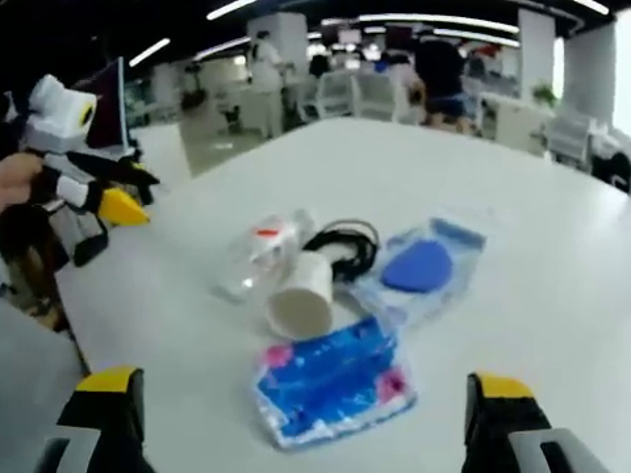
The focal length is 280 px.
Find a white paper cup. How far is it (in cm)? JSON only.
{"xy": [300, 313], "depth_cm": 26.7}
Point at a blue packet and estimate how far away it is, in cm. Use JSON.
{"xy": [326, 388], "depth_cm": 21.7}
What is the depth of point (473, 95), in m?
2.06
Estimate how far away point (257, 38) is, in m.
2.83
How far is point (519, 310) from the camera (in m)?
0.26
